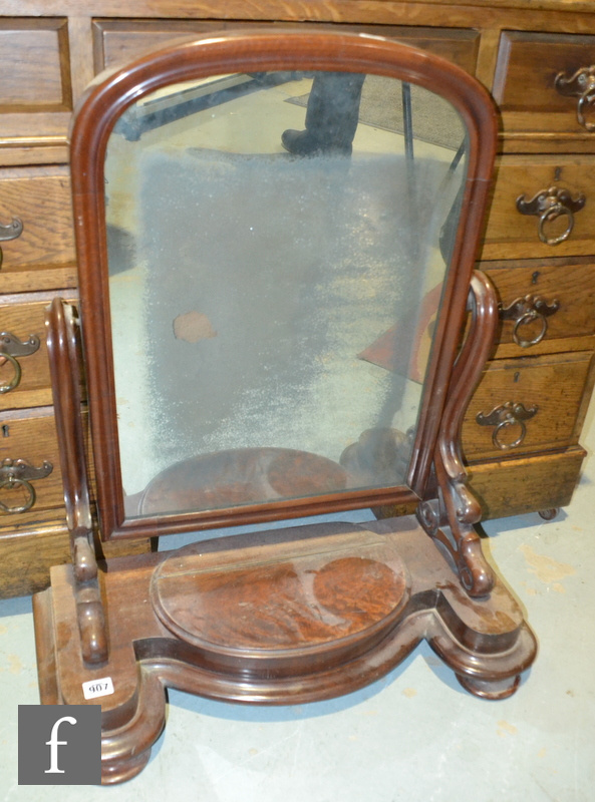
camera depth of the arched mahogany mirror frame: 4 feet
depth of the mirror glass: 5 feet
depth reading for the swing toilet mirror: 5 feet
